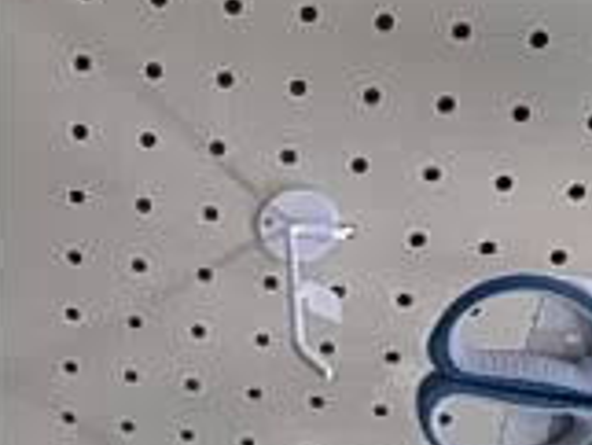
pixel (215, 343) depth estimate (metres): 0.36
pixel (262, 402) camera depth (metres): 0.37
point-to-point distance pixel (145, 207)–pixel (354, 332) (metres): 0.11
